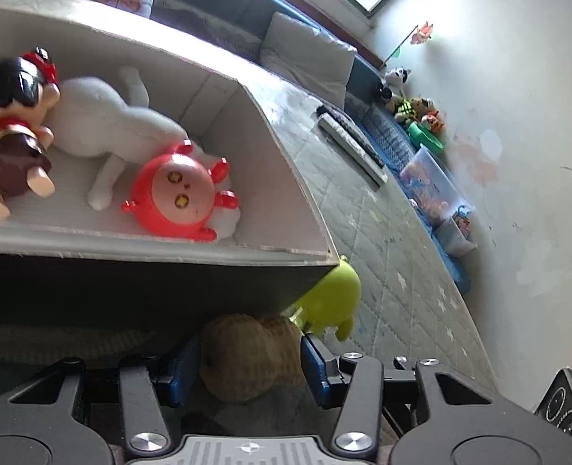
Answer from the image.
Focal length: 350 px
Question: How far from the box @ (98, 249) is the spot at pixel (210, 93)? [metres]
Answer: 0.213 metres

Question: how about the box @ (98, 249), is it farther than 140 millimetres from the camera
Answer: nope

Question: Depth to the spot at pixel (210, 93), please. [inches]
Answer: 10.8 inches

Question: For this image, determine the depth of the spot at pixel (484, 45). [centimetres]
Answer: 190.5 centimetres

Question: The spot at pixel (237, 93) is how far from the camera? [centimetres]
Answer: 28.0 centimetres

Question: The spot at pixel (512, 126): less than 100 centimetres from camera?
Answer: nope

